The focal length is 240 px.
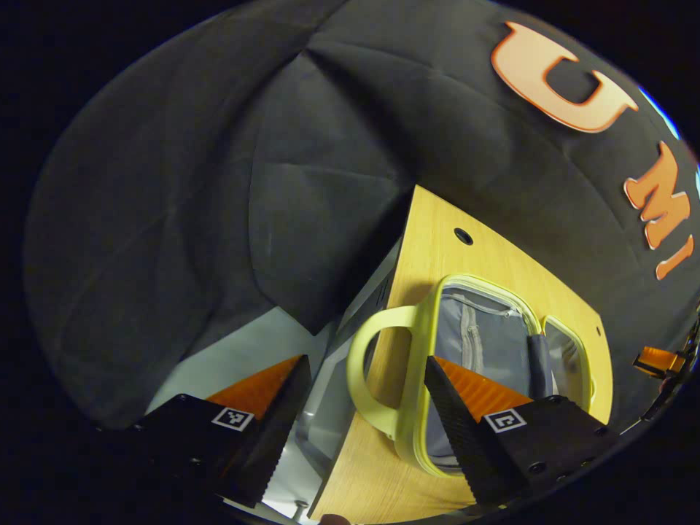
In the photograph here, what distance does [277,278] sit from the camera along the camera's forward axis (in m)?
0.716

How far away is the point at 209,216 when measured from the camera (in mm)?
467

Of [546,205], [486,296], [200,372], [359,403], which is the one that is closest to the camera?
[359,403]

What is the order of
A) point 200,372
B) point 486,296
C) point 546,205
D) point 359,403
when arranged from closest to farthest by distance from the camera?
point 359,403 < point 486,296 < point 546,205 < point 200,372

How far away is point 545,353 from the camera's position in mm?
232

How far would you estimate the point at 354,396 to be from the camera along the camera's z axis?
6.65 inches

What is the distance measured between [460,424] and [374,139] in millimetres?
588

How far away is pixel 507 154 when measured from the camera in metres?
0.381

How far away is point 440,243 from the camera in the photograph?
441mm

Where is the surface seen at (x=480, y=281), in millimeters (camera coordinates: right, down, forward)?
(186, 29, 294)

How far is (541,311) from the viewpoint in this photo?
0.435 meters

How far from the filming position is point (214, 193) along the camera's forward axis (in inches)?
17.18

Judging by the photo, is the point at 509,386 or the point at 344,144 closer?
the point at 509,386

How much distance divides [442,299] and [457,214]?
0.389 m

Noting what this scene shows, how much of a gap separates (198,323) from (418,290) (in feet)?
2.395

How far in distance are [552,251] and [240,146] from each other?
2.901 ft

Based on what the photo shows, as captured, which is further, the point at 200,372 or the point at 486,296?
the point at 200,372

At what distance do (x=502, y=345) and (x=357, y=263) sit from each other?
1.839 ft

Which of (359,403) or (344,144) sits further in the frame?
(344,144)

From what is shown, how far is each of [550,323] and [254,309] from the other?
0.938 m

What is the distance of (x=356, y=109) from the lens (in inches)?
16.36

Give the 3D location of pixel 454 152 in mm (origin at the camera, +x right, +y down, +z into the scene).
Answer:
(234, -293, 443)

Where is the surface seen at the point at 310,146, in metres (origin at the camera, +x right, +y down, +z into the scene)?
(-0.094, -0.300, 0.467)
